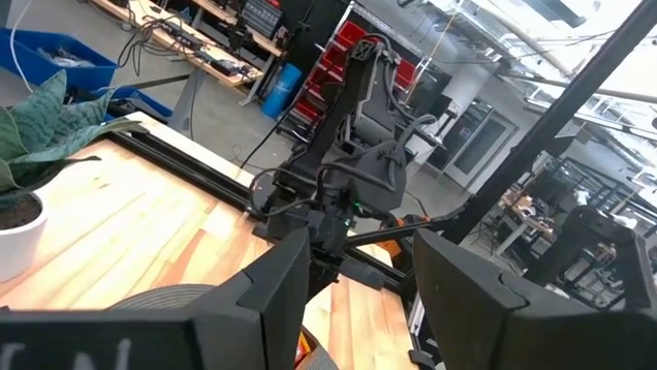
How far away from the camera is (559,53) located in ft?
13.424

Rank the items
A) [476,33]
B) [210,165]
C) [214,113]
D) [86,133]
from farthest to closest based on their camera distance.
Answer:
[476,33] → [214,113] → [210,165] → [86,133]

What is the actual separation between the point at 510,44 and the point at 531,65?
413 mm

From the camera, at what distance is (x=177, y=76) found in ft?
11.481

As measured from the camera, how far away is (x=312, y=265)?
1.278ft

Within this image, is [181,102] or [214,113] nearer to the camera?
[181,102]

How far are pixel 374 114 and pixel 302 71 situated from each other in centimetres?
384.5

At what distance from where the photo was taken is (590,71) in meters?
0.598

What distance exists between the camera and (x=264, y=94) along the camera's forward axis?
4.198 metres

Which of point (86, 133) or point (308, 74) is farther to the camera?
point (308, 74)

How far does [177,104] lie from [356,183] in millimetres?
2150

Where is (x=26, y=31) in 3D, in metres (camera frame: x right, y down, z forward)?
(-1.945, -0.987, 2.168)

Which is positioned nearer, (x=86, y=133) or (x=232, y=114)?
(x=86, y=133)

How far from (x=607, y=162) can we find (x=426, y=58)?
9.490 ft

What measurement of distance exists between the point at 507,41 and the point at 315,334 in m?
5.260

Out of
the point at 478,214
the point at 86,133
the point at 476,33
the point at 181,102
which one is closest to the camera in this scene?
the point at 86,133

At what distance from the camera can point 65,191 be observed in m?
0.496

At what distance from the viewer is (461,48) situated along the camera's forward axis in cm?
468.6

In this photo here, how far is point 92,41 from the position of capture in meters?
2.923

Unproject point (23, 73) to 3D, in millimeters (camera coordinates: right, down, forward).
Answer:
(-1938, -705, 2133)

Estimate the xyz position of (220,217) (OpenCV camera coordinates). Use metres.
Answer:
(-0.212, 0.064, 0.657)

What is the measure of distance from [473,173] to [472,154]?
11.50 inches

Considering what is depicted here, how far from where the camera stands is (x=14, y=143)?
29.0cm
